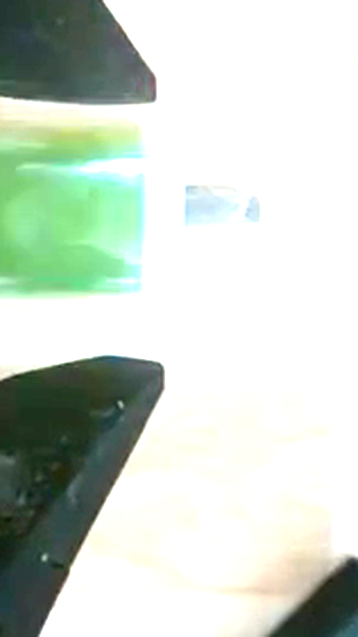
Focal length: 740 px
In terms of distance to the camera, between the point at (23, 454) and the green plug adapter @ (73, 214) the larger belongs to the green plug adapter @ (73, 214).
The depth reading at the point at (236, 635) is 16.6 centimeters.
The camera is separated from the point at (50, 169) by 11.2 centimeters.
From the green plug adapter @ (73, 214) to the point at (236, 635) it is 10.0 centimeters.
